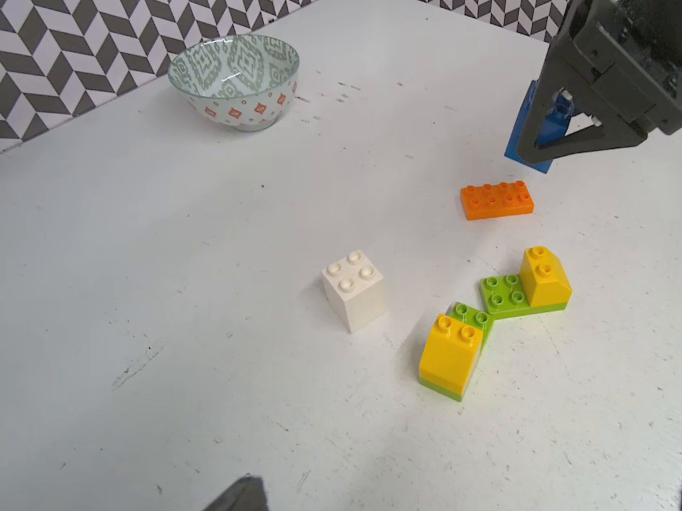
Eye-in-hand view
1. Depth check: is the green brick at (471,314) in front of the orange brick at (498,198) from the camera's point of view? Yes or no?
Yes
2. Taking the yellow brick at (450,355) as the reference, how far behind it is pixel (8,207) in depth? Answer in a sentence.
It's 17.0 cm farther away.
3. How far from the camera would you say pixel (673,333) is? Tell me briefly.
27.0 cm.
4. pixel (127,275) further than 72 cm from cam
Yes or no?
No
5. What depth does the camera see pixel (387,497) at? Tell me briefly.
24.4 cm or so.
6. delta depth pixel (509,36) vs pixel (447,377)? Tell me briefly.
Close to 29.7 cm.
